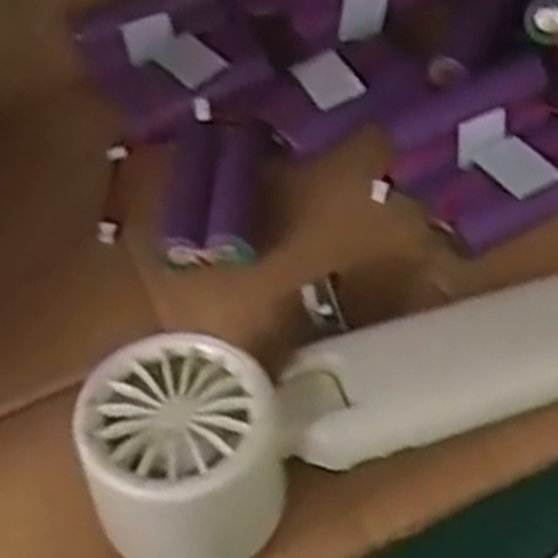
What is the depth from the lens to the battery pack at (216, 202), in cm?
39.3
